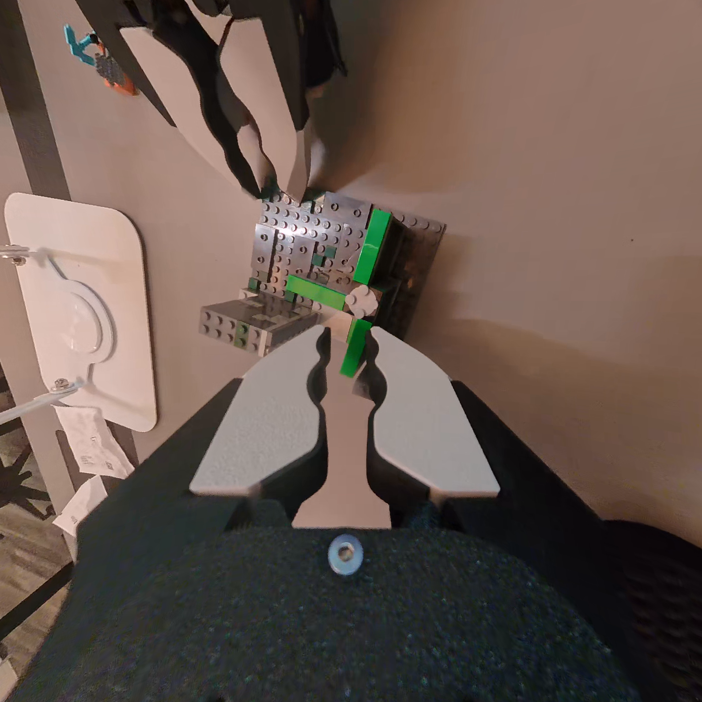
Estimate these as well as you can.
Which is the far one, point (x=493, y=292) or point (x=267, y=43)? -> Point (x=493, y=292).
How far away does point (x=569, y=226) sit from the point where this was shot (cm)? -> 16.9 cm.
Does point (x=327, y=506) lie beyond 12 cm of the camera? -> Yes.
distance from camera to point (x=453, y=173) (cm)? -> 17.8 cm.
